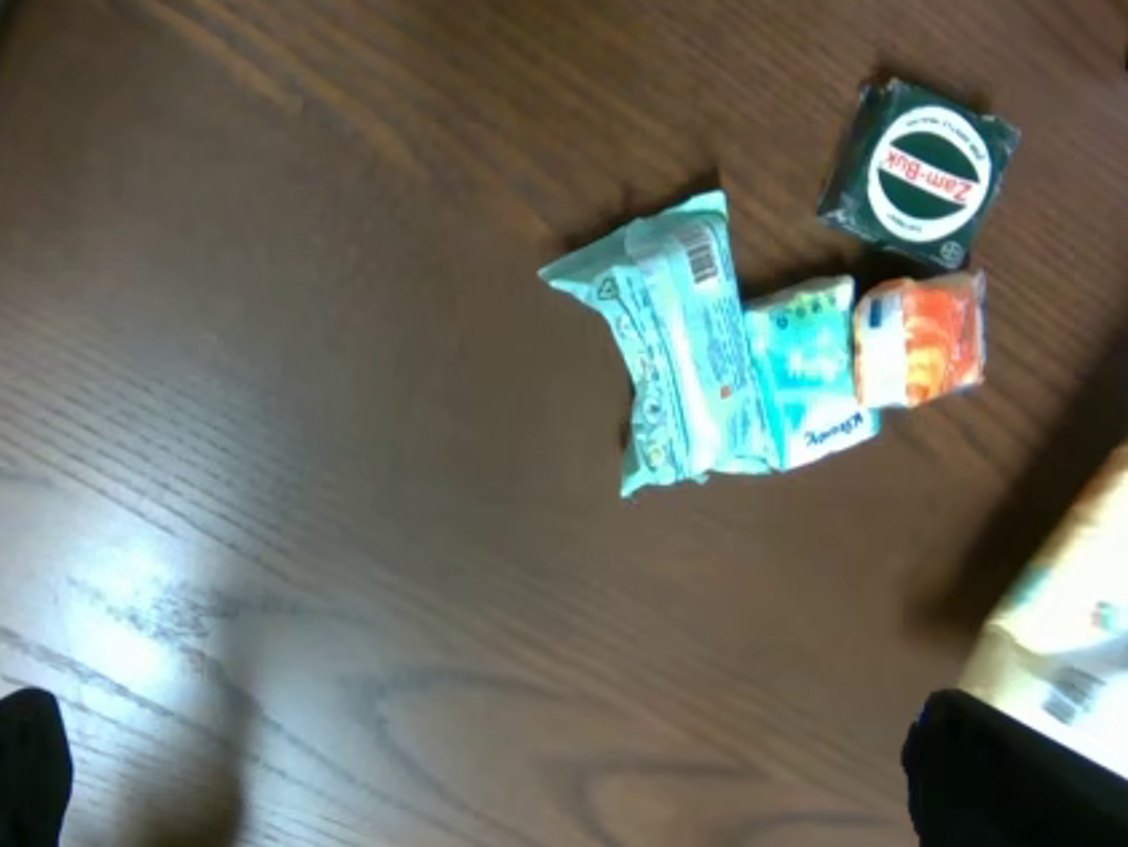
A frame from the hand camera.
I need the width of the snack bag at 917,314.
5.5 cm.
